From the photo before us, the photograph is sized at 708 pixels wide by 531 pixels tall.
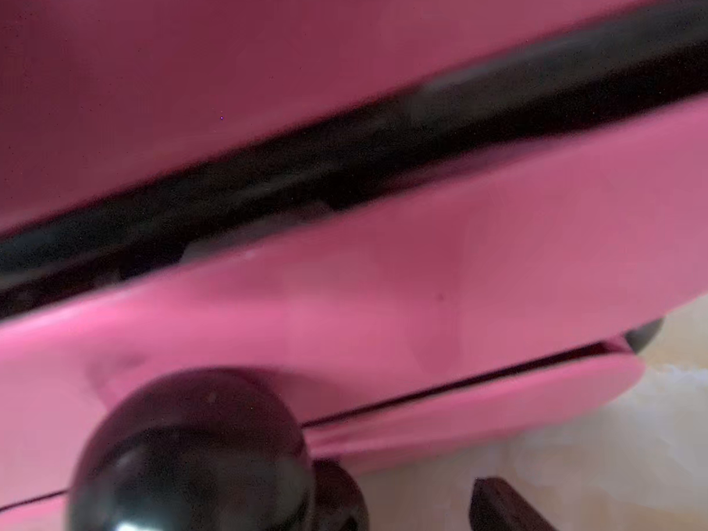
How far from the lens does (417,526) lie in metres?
0.124

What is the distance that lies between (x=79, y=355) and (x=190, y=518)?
0.088 ft

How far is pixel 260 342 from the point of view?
5.9cm

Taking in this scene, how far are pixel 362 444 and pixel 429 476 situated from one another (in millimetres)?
50

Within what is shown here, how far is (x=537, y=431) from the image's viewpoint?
5.38 inches

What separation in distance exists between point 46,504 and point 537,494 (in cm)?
14.2

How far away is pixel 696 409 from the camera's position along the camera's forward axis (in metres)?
0.134

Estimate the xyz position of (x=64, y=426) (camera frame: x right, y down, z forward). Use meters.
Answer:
(-0.051, 0.027, 0.064)

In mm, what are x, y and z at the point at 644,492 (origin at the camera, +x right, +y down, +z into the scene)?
(88, 65, 123)

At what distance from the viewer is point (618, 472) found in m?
0.127

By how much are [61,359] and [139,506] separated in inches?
0.91

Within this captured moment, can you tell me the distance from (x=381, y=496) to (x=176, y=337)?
0.105 meters

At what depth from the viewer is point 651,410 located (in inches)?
5.34

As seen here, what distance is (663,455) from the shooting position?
12.8 centimetres

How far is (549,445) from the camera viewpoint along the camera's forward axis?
13.4cm

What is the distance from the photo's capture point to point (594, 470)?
0.128 meters

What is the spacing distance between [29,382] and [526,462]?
13.9cm

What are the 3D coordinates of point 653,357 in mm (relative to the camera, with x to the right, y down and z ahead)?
(104, 31, 145)
